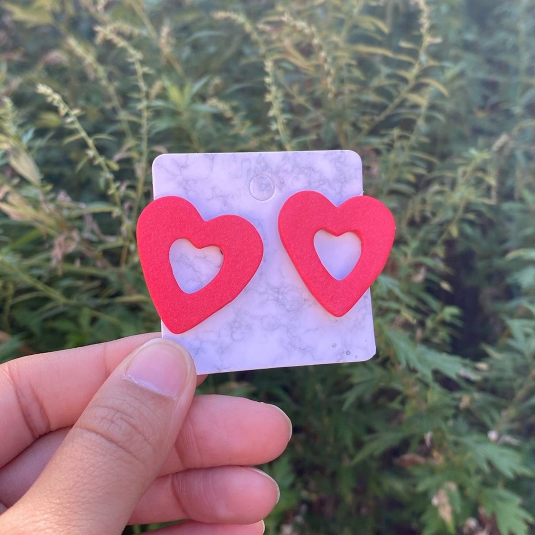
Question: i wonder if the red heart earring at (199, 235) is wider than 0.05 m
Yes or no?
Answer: No.

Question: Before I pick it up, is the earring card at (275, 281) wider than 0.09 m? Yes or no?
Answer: No.

